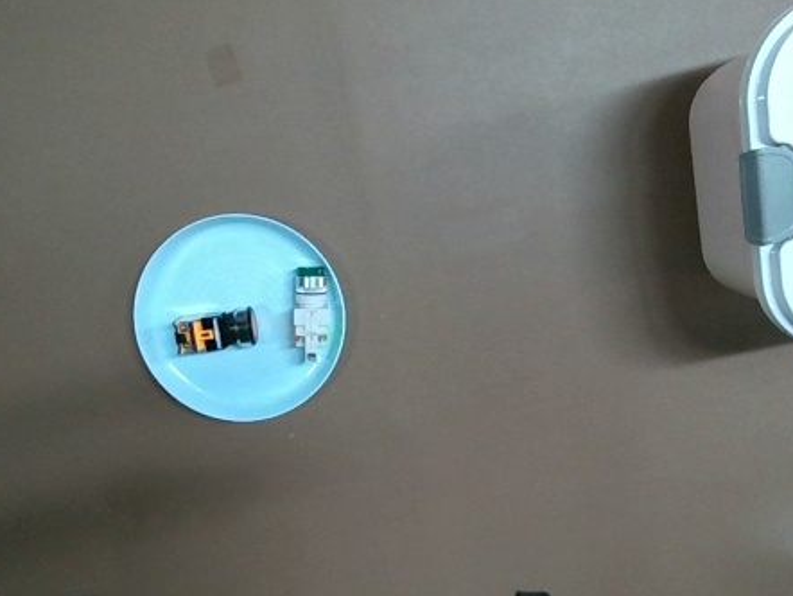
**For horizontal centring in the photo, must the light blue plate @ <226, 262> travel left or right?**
right

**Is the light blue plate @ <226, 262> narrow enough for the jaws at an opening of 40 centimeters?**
Yes

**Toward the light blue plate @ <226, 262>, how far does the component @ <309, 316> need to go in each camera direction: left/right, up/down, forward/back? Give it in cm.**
left by 7.4, up by 4.8, forward by 1.9

